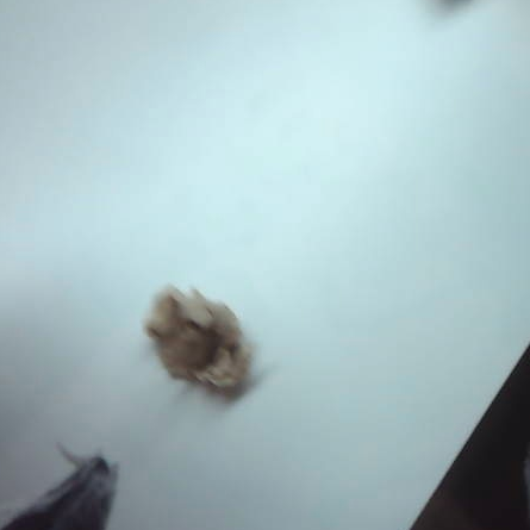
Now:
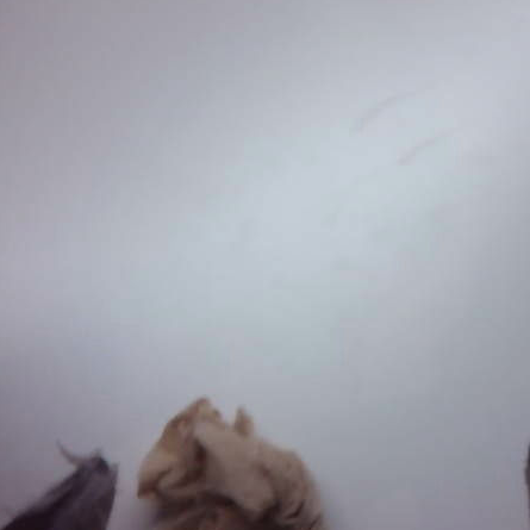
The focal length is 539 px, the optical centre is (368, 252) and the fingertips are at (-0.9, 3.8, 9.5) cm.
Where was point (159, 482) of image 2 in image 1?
[153, 326]
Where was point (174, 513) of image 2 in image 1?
[165, 340]
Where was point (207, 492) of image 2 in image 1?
[180, 320]
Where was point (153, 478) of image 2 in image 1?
[150, 323]
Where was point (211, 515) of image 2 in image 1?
[184, 333]
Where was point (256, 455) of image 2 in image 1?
[202, 302]
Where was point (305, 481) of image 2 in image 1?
[229, 314]
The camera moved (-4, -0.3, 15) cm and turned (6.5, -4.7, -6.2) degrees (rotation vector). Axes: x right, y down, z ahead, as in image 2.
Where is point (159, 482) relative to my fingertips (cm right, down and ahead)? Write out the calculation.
Same point in image 1: (153, 326)
Lens distortion: small
With the camera's turn undone = (153, 326) rotated by (-6.5, 4.7, 6.2) degrees = (189, 365)
Disparity in y = 365 - 482 = -117 px
Pixels from centre = 365 - 252 = 113 px
Depth = (focal length * move down - pixels from centre * move ahead) / disparity = (539 * (-0.3) - 113 * 15) / (-117) = (-161.7 - 1695) / (-117) = -1856.7 / (-117) = 15.9 cm
Right of the camera = (x - centre x) * depth / focal length = (159 - 368) * 15.9 / 539 = -6.2 cm
Down from the camera = (y - centre y) * depth / focal length = (482 - 252) * 15.9 / 539 = 6.8 cm
Offset = (right, down, depth) - fingertips = (-6.2, 6.8, 15.9) - (-0.9, 3.8, 9.5) = (-5.3, 3.0, 6.4) cm
Is that point where the fingertips would close? no
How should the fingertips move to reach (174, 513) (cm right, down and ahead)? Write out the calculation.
Same point in image 1: (165, 340)
Lens distortion: small
With the camera's turn undone = (165, 340) rotated by (-6.5, 4.7, 6.2) degrees = (199, 381)
Disparity in y = 381 - 513 = -132 px
Pixels from centre = 381 - 252 = 129 px
Depth = (focal length * move down - pixels from centre * move ahead) / disparity = (539 * (-0.3) - 129 * 15) / (-132) = (-161.7 - 1935) / (-132) = -2096.7 / (-132) = 15.9 cm
Right of the camera = (x - centre x) * depth / focal length = (174 - 368) * 15.9 / 539 = -5.7 cm
Down from the camera = (y - centre y) * depth / focal length = (513 - 252) * 15.9 / 539 = 7.7 cm
Offset = (right, down, depth) - fingertips = (-5.7, 7.7, 15.9) - (-0.9, 3.8, 9.5) = (-4.8, 3.9, 6.4) cm
Is that point where the fingertips would close? no
